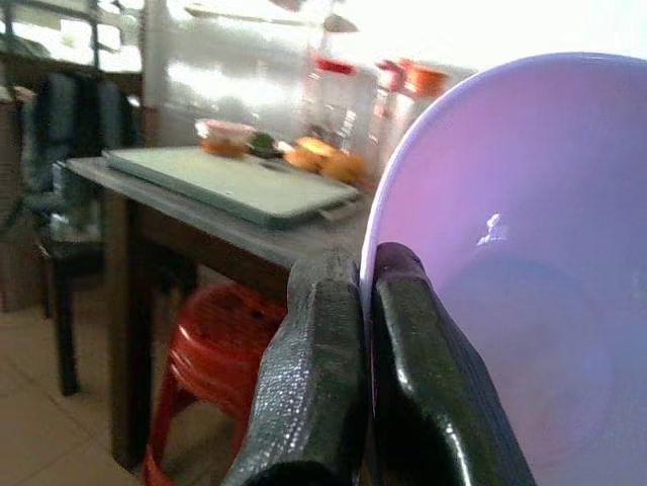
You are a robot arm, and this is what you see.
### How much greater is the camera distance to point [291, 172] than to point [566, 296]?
Taking point [566, 296] as the reference, point [291, 172] is farther away by 26.7 in.

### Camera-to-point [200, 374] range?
Point [200, 374] appears at a camera distance of 29.1 in.

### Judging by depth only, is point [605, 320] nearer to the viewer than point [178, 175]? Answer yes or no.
Yes.

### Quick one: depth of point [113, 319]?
The depth of point [113, 319] is 32.2 in.

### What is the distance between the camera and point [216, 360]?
The camera sees point [216, 360] at a depth of 28.7 in.

